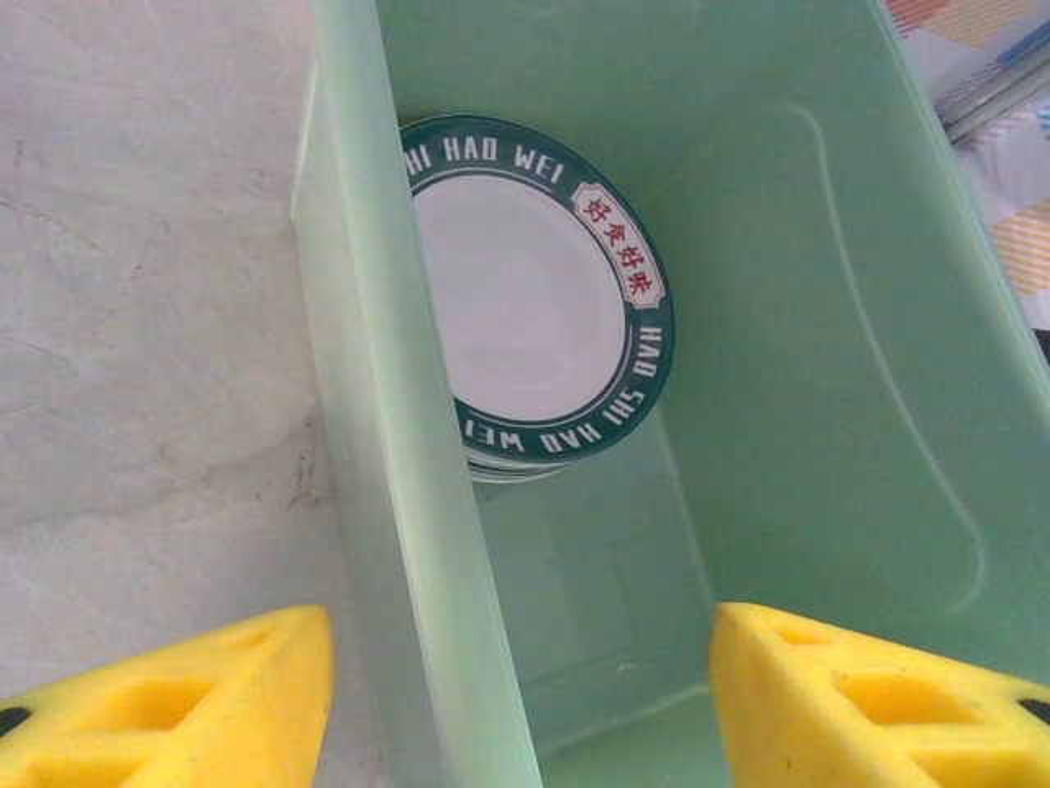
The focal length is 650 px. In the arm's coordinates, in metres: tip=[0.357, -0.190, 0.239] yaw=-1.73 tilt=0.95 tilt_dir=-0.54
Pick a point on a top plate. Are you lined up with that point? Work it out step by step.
Top plate: at (548, 283)
Spot straight below the gripper: (447, 647)
Gap right in the image ≈ 0.106 m
Gap up in the image ≈ 0.187 m
Image right, in the arm's axes = (cos(yaw), sin(yaw)) = (cos(-1.73), sin(-1.73)) = (-0.159, -0.987)
Image up, in the arm's axes = (-sin(yaw), cos(yaw)) = (0.987, -0.159)
Move = gap right × image right + gap up × image up = 0.106 × (-0.159, -0.987) + 0.187 × (0.987, -0.159) = (0.168, -0.134) m
Goal = tip + move = (0.357, -0.190) + (0.168, -0.134) = (0.525, -0.324) m
Length of the move = √(0.168² + (-0.134)²) = 0.215 m
Lined up (within 0.02 m)? 0.215 ≥ 0.02, so no
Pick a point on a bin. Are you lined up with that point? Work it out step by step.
Bin: at (840, 463)
Spot straight below the gripper: (447, 647)
Gap right in the image ≈ 0.225 m
Gap up in the image ≈ 0.085 m
Image right, in the arm's axes = (cos(yaw), sin(yaw)) = (cos(-1.73), sin(-1.73)) = (-0.159, -0.987)
Image up, in the arm's axes = (-sin(yaw), cos(yaw)) = (0.987, -0.159)
Move = gap right × image right + gap up × image up = 0.225 × (-0.159, -0.987) + 0.085 × (0.987, -0.159) = (0.048, -0.236) m
Goal = tip + move = (0.357, -0.190) + (0.048, -0.236) = (0.405, -0.426) m
Length of the move = √(0.048² + (-0.236)²) = 0.241 m
Lined up (within 0.02 m)? 0.241 ≥ 0.02, so no
